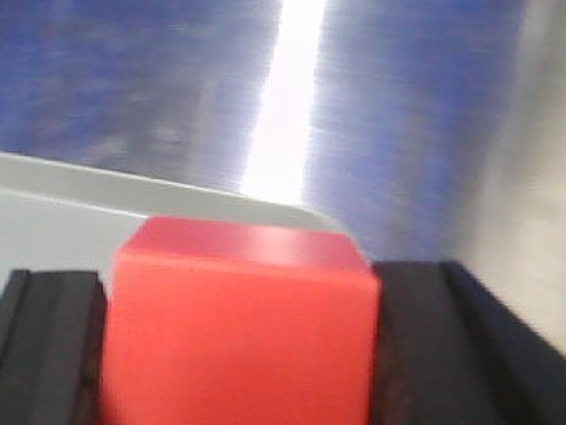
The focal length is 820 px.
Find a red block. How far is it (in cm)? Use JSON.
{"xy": [239, 327], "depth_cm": 9.7}
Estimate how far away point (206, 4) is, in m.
0.470
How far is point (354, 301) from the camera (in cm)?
9.9
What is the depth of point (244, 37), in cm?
45.1
